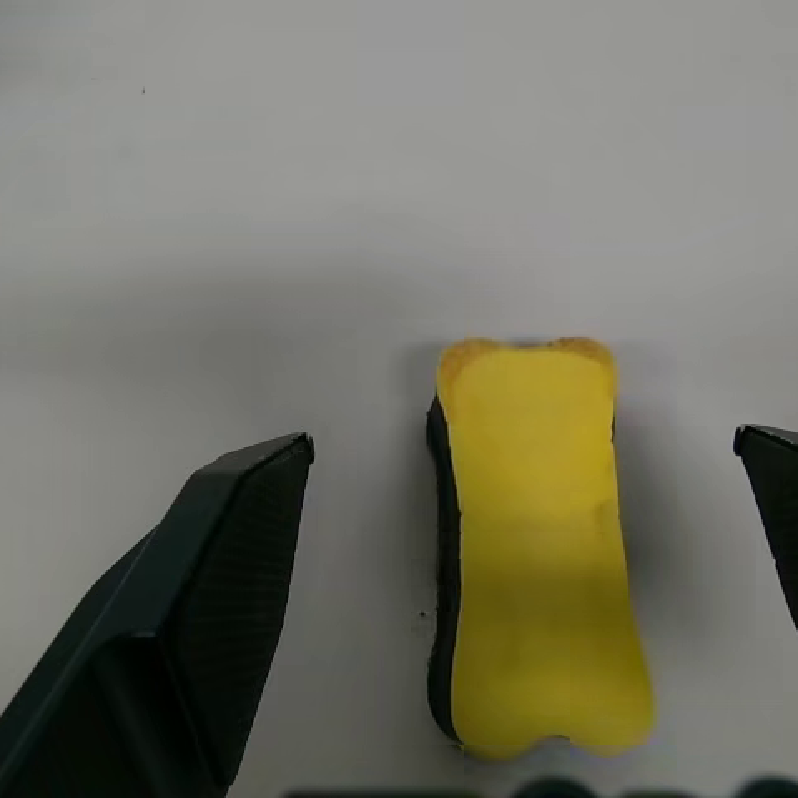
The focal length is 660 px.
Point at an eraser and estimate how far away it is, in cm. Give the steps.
Position in the image: (537, 549)
Edge pixels: (538, 344), (541, 740)
Size in the image = √((541 − 538)² + (740 − 344)²) = 396 px
Actual size ≈ 6.7 cm
Distance from the camera = focal length × actual size / size in the image = 660 × 6.7 / 396 = 11.2 cm
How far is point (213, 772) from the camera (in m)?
0.068
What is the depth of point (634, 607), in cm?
12.4
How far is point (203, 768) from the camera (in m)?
0.067
